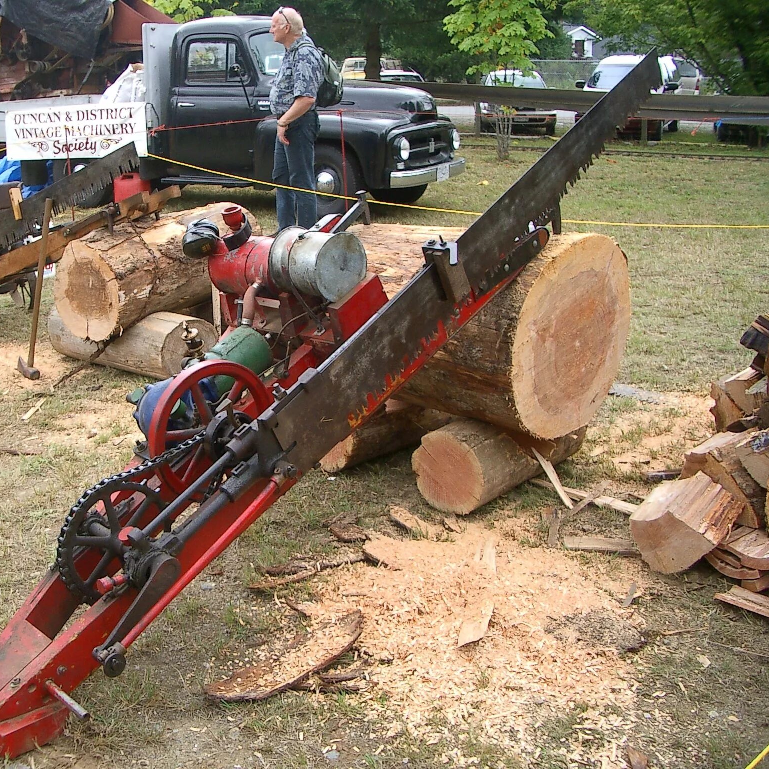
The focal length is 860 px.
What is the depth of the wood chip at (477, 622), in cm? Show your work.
Endpoints: (457, 642), (493, 613)
Real size ≈ 17.8 cm
Size in the image = √((493 - 457)² + (642 - 613)²) = 46 px
Depth = focal length × real size / size in the image = 860 × 17.8 / 46 = 332.8 cm
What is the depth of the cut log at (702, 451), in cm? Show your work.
Endpoints: (683, 478), (742, 432)
Real size ≈ 33.5 cm
Size in the image = √((742 - 683)² + (478 - 432)²) = 75 px
Depth = focal length × real size / size in the image = 860 × 33.5 / 75 = 384.1 cm
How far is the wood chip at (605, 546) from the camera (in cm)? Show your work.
Endpoints: (562, 541), (637, 548)
Real size ≈ 33.8 cm
Size in the image = √((637 - 562)² + (548 - 541)²) = 75 px
Depth = focal length × real size / size in the image = 860 × 33.8 / 75 = 387.6 cm
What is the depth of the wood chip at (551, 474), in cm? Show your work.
Endpoints: (534, 447), (571, 509)
Real size ≈ 36.0 cm
Size in the image = √((571 - 534)² + (509 - 447)²) = 72 px
Depth = focal length × real size / size in the image = 860 × 36.0 / 72 = 430.0 cm
